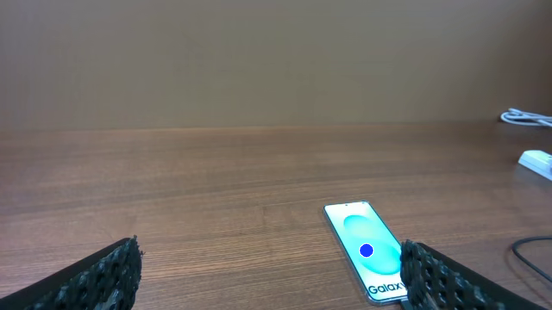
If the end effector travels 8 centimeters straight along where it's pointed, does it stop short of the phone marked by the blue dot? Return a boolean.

True

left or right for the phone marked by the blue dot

right

